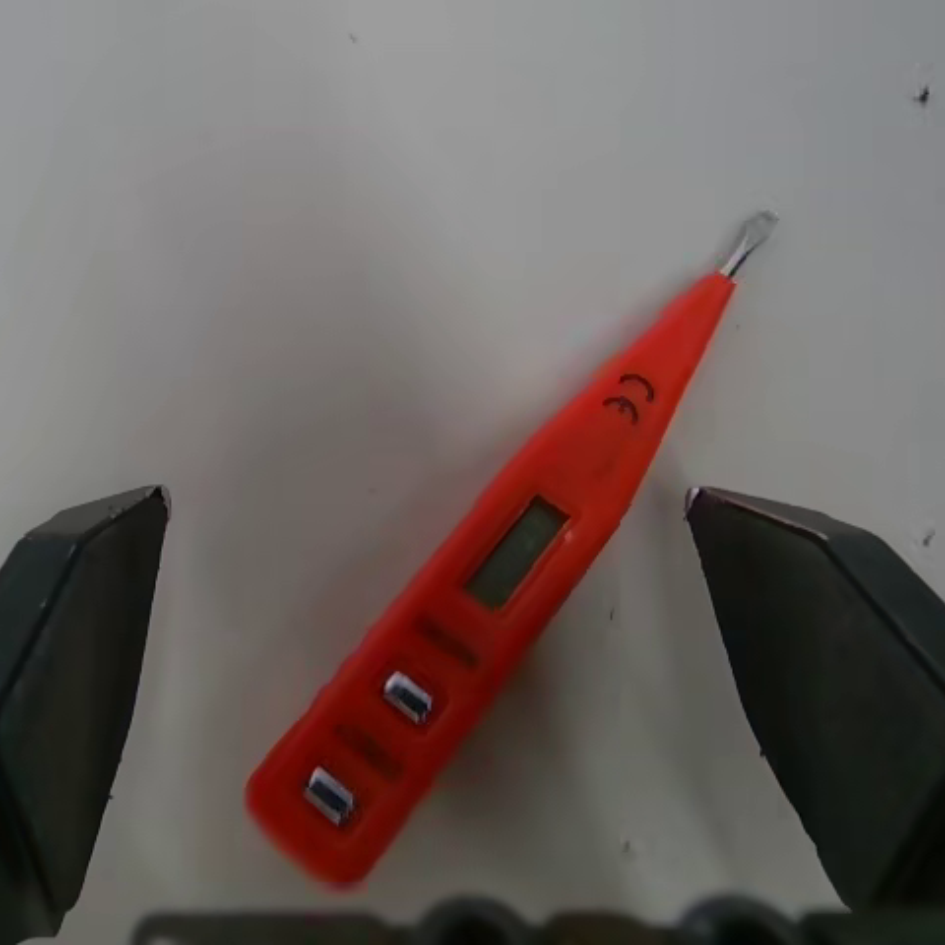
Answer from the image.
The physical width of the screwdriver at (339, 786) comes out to 1.6 cm.
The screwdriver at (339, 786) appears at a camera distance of 9.0 cm.
